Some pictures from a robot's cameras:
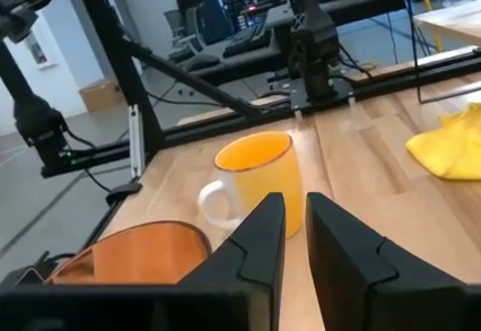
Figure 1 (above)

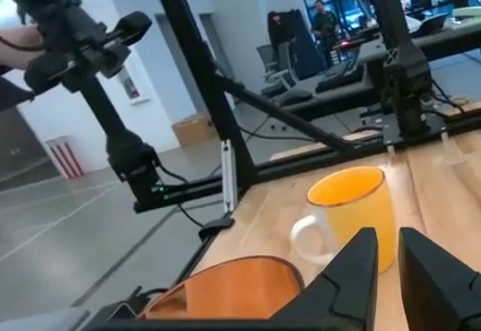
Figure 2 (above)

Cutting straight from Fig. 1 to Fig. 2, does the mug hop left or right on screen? Right
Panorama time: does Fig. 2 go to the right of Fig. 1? No
